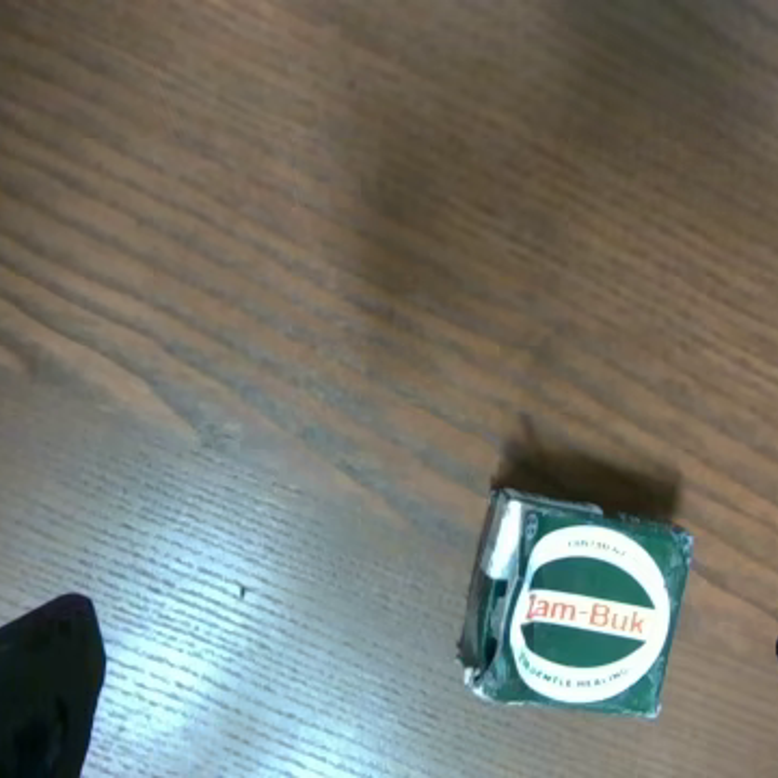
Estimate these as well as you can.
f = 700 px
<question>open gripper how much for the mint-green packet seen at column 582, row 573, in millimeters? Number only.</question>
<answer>65</answer>
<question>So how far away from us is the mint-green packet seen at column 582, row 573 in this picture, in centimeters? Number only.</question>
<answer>21.7</answer>
